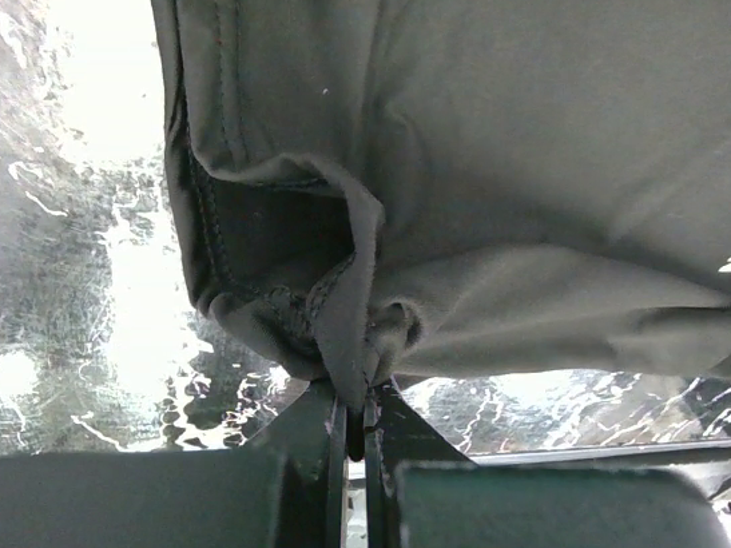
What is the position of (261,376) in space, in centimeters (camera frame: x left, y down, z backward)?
(5.3, 5.2, -26.6)

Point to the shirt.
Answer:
(512, 141)

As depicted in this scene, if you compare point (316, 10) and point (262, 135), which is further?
point (262, 135)

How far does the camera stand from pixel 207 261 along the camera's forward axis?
7.53 inches

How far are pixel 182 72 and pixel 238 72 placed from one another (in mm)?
16

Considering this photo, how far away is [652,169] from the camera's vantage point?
215mm

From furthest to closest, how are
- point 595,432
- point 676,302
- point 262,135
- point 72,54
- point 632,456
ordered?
1. point 632,456
2. point 595,432
3. point 676,302
4. point 262,135
5. point 72,54

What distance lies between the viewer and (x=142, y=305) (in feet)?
0.71

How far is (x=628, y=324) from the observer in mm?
284

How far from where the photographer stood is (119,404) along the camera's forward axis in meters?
0.26

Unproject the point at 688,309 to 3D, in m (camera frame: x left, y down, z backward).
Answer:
(-0.175, 0.019, -0.278)

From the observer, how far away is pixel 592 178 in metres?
0.21

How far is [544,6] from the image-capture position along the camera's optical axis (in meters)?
0.16

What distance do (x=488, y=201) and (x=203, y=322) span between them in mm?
133

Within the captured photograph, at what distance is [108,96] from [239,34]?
0.04m

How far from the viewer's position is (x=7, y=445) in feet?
0.88

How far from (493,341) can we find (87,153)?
0.20m
